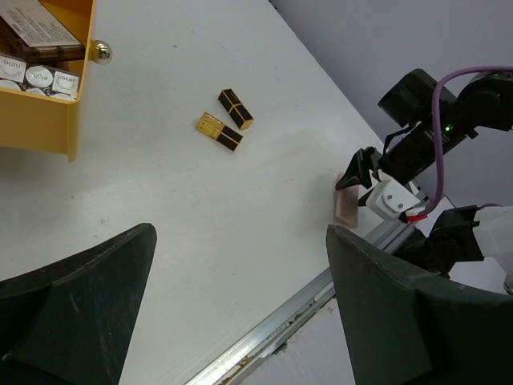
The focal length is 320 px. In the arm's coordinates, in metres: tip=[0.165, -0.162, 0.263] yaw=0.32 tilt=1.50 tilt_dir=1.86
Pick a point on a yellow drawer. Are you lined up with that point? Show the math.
Yellow drawer: pixel (36, 122)
Spot straight below the gripper: (136, 329)
Error right in the image ≈ -0.127 m
Error up in the image ≈ 0.109 m
Image right, in the arm's axes = (cos(yaw), sin(yaw)) = (cos(0.32), sin(0.32)) = (0.949, 0.315)
Image up, in the arm's axes = (-sin(yaw), cos(yaw)) = (-0.315, 0.949)
Move = error right * image right + error up * image up = -0.127 * (0.949, 0.315) + 0.109 * (-0.315, 0.949) = (-0.155, 0.063) m
Target = tip + move = (0.165, -0.162) + (-0.155, 0.063) = (0.010, -0.099) m
Length of the move = sqrt((-0.155)^2 + 0.063^2) = 0.167 m
Lined up (within 0.02 m)? 0.167 >= 0.02, so no
